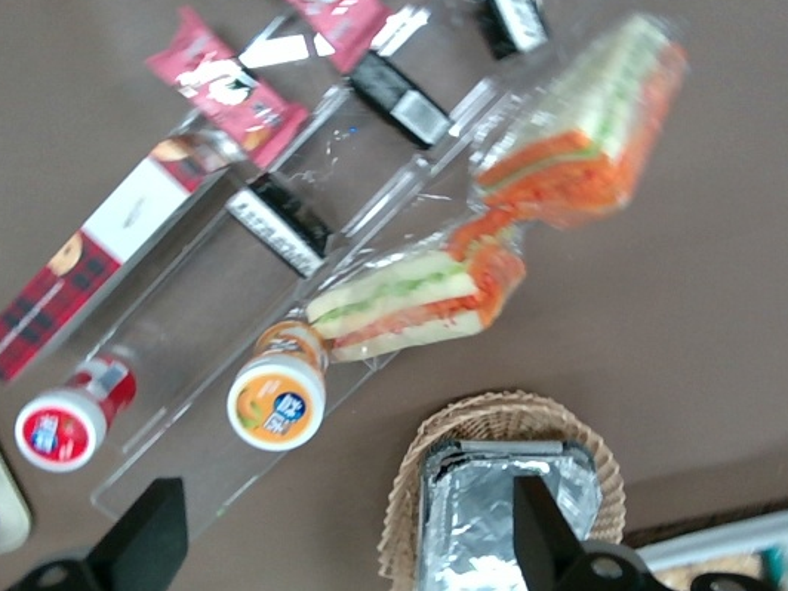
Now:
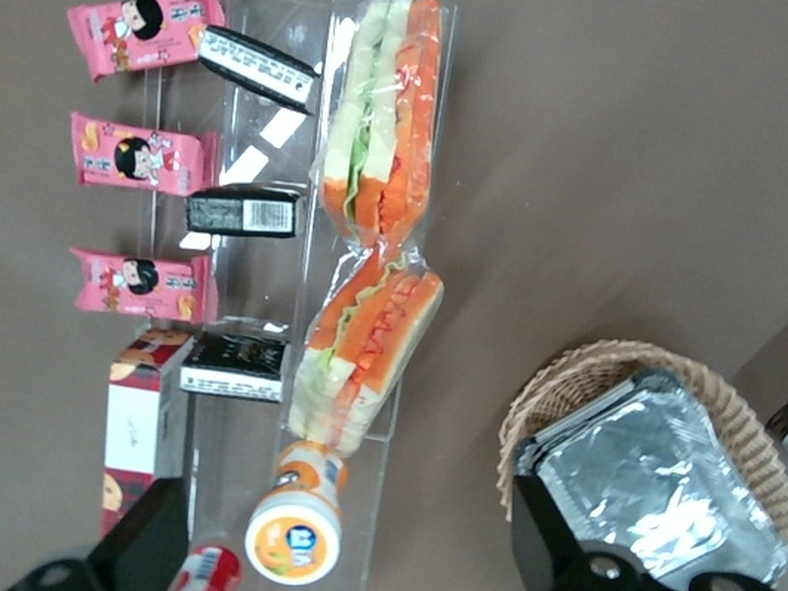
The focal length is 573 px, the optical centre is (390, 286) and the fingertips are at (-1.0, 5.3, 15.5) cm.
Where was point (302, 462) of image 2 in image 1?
[305, 343]
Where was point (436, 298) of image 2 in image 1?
[520, 280]
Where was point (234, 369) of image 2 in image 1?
[288, 224]
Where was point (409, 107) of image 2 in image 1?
[644, 120]
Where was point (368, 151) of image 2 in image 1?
[612, 132]
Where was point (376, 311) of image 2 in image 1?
[487, 260]
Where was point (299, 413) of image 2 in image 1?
[343, 299]
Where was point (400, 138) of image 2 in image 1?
[632, 140]
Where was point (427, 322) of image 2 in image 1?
[511, 294]
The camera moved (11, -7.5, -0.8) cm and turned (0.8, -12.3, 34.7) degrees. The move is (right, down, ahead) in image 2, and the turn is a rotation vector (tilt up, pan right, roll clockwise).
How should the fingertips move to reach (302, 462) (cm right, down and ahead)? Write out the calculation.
Same point in image 1: (305, 343)
Lens distortion: small
Corrected for the turn = (305, 343) rotated by (-0.8, 12.3, -34.7) degrees = (471, 353)
Parallax in x = 471 − 302 = 169 px
Pixels from centre = 471 − 390 = 81 px
Depth = (focal length × move right − pixels from centre × move ahead) / parallax = (573 × 11 − 81 × (-0.8)) / 169 = (6303 − (-64.8)) / 169 = 6367.8 / 169 = 37.7 cm
Right of the camera = (x − centre x) × depth / focal length = (302 − 390) × 37.7 / 573 = -5.8 cm
Down from the camera = (y − centre y) × depth / focal length = (462 − 286) × 37.7 / 573 = 11.6 cm
Offset = (right, down, depth) − fingertips = (-5.8, 11.6, 37.7) − (-1.0, 5.3, 15.5) = (-4.8, 6.3, 22.2) cm
Would the fingertips close on that exact spot? no
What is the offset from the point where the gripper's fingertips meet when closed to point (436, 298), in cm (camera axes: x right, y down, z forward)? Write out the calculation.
Same point in image 1: (520, 280)
Lens distortion: small
Corrected for the turn = (520, 280) rotated by (-0.8, 12.3, -34.7) degrees = (623, 171)
Parallax in x = 623 − 436 = 187 px
Pixels from centre = 623 − 390 = 233 px
Depth = (focal length × move right − pixels from centre × move ahead) / parallax = (573 × 11 − 233 × (-0.8)) / 187 = (6303 − (-186.4)) / 187 = 6489.4 / 187 = 34.7 cm
Right of the camera = (x − centre x) × depth / focal length = (436 − 390) × 34.7 / 573 = 2.8 cm
Down from the camera = (y − centre y) × depth / focal length = (298 − 286) × 34.7 / 573 = 0.7 cm
Offset = (right, down, depth) − fingertips = (2.8, 0.7, 34.7) − (-1.0, 5.3, 15.5) = (3.8, -4.6, 19.2) cm
Would the fingertips close on that exact spot? no
